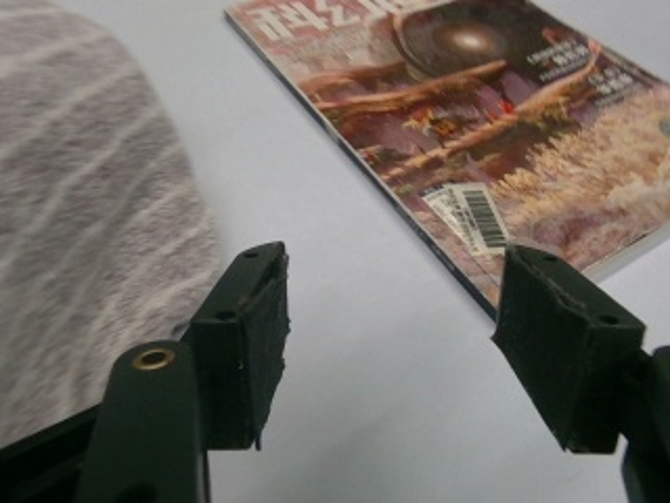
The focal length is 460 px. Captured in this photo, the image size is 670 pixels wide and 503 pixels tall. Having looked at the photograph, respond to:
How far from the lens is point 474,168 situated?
20.0cm

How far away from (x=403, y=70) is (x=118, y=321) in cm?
19.3

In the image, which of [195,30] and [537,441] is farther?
[195,30]

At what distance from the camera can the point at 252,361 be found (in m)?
0.073

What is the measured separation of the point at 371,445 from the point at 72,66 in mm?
137

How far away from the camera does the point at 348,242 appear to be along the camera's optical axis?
0.587ft

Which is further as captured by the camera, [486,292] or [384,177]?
[384,177]

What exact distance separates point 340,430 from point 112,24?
27.5cm

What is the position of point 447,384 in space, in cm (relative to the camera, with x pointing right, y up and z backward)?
(3.6, -4.3, -14.4)

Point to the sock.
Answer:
(32, 210)

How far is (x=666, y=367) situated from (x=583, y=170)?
0.164 m

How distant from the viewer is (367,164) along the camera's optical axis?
0.201 m

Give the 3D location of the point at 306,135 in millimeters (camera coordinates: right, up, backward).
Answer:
(-13, 56, -219)

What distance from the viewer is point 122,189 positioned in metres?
0.135

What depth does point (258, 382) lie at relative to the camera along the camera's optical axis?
0.076m

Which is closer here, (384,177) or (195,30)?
(384,177)

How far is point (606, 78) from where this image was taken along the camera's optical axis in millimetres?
251

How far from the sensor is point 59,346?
116mm
